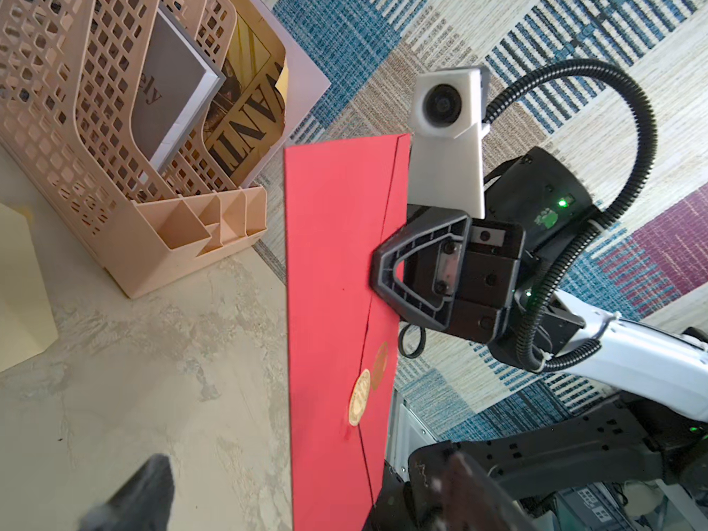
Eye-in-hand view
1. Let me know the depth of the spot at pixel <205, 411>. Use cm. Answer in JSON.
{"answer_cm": 39.2}
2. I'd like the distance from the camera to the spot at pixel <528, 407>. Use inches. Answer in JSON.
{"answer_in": 28.6}
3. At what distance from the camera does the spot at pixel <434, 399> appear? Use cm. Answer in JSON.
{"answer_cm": 76.4}
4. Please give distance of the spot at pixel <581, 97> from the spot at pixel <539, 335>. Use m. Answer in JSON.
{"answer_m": 0.424}
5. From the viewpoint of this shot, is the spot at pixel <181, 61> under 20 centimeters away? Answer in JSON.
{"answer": false}
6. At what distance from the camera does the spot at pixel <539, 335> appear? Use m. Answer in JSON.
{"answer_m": 0.323}
